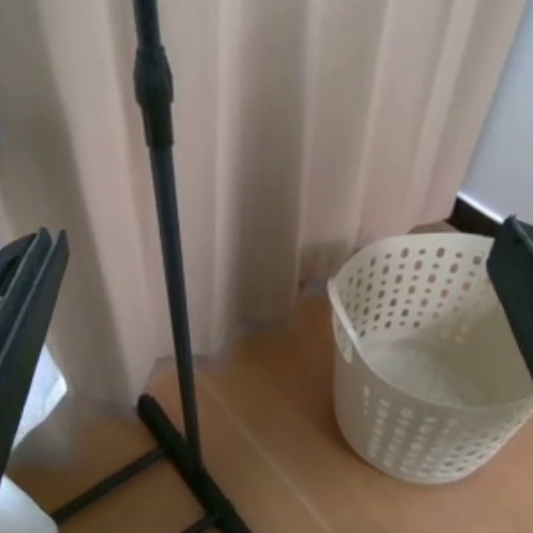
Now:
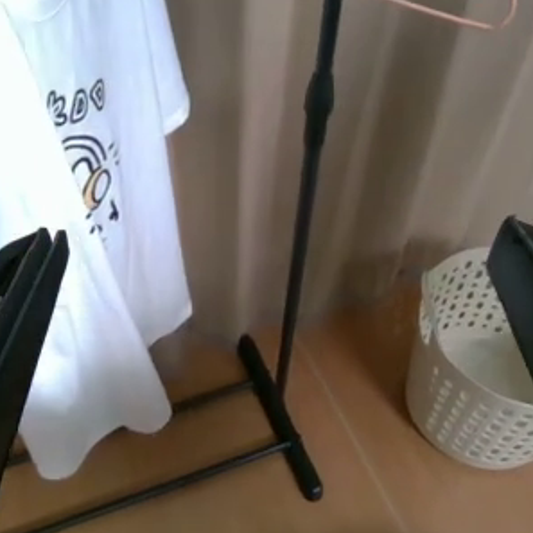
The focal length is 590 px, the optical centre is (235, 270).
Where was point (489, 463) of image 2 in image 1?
[443, 477]
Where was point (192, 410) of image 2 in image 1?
[91, 506]
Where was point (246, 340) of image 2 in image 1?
[146, 399]
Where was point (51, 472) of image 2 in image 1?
out of view
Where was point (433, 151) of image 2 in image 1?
[308, 144]
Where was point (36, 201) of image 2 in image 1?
out of view
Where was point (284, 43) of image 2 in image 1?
[107, 38]
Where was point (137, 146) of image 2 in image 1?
out of view
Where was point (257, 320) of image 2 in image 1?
[152, 373]
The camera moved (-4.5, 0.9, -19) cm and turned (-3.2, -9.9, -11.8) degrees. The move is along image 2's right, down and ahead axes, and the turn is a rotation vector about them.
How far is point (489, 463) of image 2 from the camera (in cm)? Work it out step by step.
In image 1: (443, 477)
Lens distortion: small
Corrected for the turn = (443, 477) rotated by (3.2, 9.9, 11.8) degrees = (512, 505)
Disparity in y = 505 − 463 = 42 px
Pixels from centre = 505 − 270 = 235 px
Depth = (focal length × move down − pixels from centre × move ahead) / disparity = (590 × 0.9 − 235 × (-19)) / 42 = (531 − (-4465)) / 42 = 4996 / 42 = 119.0 cm
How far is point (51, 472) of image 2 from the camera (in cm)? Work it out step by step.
In image 1: out of view, so can't triangulate
Depth ≈ 87.5 cm
